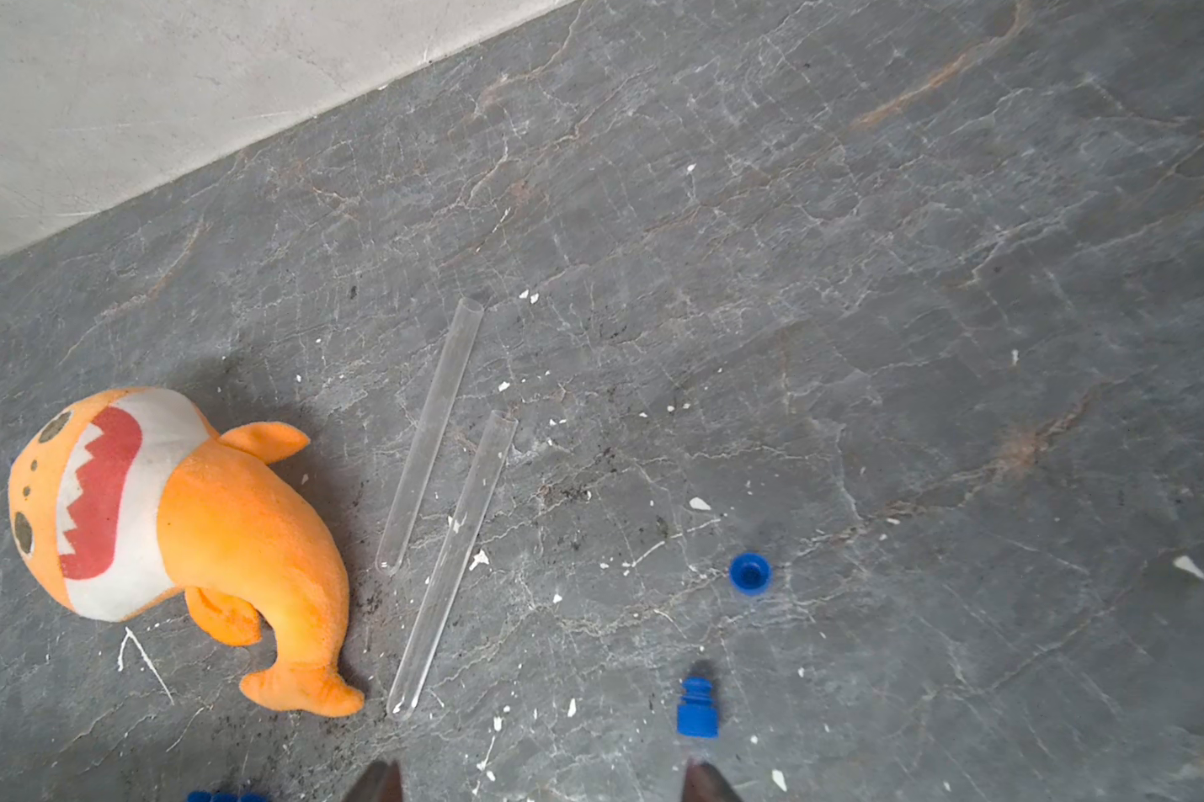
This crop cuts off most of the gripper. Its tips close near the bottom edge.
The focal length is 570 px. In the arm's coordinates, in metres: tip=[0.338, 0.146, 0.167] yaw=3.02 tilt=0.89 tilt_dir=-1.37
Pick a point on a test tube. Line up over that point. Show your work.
Test tube: pixel (500, 427)
Going straight down, the gripper lands at: (681, 738)
Error right in the image: about -0.086 m
Error up in the image: about 0.140 m
Image right, in the arm's axes = (cos(yaw), sin(yaw)) = (cos(3.02), sin(3.02)) = (-0.993, 0.121)
Image up, in the arm's axes = (-sin(yaw), cos(yaw)) = (-0.121, -0.993)
Move = error right * image right + error up * image up = -0.086 * (-0.993, 0.121) + 0.140 * (-0.121, -0.993) = (0.068, -0.149) m
Target = tip + move = (0.338, 0.146) + (0.068, -0.149) = (0.406, -0.003) m
Distance to move = sqrt(0.068^2 + (-0.149)^2) = 0.164 m
Lined up before the move (within 0.02 m)? 0.164 >= 0.02, so no
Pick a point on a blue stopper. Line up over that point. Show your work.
Blue stopper: pixel (696, 710)
Going straight down, the gripper lands at: (681, 738)
Error right in the image: about 0.007 m
Error up in the image: about 0.010 m
Image right, in the arm's axes = (cos(yaw), sin(yaw)) = (cos(3.02), sin(3.02)) = (-0.993, 0.121)
Image up, in the arm's axes = (-sin(yaw), cos(yaw)) = (-0.121, -0.993)
Move = error right * image right + error up * image up = 0.007 * (-0.993, 0.121) + 0.010 * (-0.121, -0.993) = (-0.008, -0.009) m
Target = tip + move = (0.338, 0.146) + (-0.008, -0.009) = (0.330, 0.137) m
Distance to move = sqrt((-0.008)^2 + (-0.009)^2) = 0.012 m
Lined up before the move (within 0.02 m)? 0.012 < 0.02, so yes
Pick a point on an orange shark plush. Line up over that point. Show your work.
Orange shark plush: pixel (151, 507)
Going straight down, the gripper lands at: (681, 738)
Error right in the image: about -0.238 m
Error up in the image: about 0.092 m
Image right, in the arm's axes = (cos(yaw), sin(yaw)) = (cos(3.02), sin(3.02)) = (-0.993, 0.121)
Image up, in the arm's axes = (-sin(yaw), cos(yaw)) = (-0.121, -0.993)
Move = error right * image right + error up * image up = -0.238 * (-0.993, 0.121) + 0.092 * (-0.121, -0.993) = (0.225, -0.120) m
Target = tip + move = (0.338, 0.146) + (0.225, -0.120) = (0.563, 0.026) m
Distance to move = sqrt(0.225^2 + (-0.120)^2) = 0.255 m
Lined up before the move (within 0.02 m)? 0.255 >= 0.02, so no
